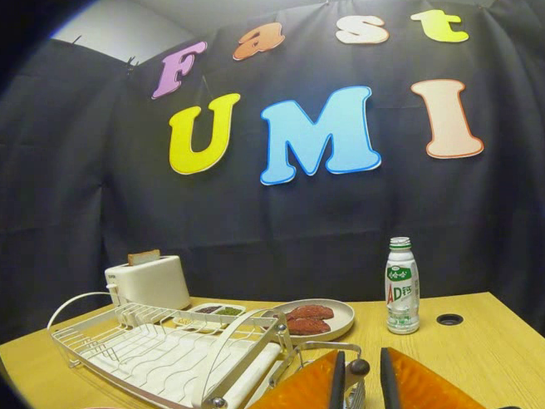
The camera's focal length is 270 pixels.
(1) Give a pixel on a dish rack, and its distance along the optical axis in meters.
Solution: (174,355), 0.392 m
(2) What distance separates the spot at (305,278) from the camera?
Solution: 0.700 m.
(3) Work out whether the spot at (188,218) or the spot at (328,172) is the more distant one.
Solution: The spot at (188,218), by depth.
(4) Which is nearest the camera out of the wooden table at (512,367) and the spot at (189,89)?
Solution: The closer one is the wooden table at (512,367).
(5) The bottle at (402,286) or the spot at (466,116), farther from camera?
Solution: The spot at (466,116) is the farther one.
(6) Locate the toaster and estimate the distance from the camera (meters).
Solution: (148,281), 0.599 m
